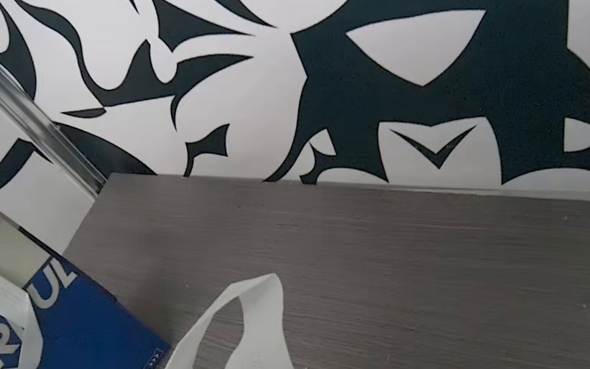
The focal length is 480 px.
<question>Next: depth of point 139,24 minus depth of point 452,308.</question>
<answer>12.1 cm more distance.</answer>
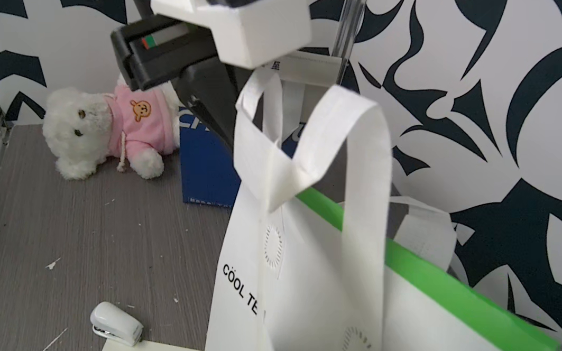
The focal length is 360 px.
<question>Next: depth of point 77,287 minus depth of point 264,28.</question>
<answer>32.7 cm more distance.</answer>
